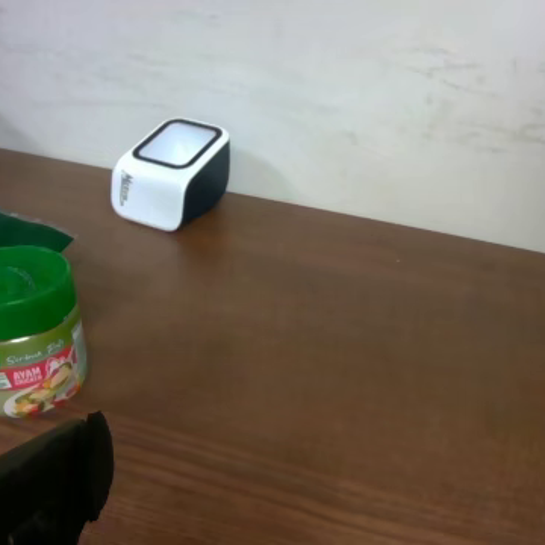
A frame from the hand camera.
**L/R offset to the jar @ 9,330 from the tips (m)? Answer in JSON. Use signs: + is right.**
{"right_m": -0.180}

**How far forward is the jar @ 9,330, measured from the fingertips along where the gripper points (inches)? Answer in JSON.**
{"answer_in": 6.0}

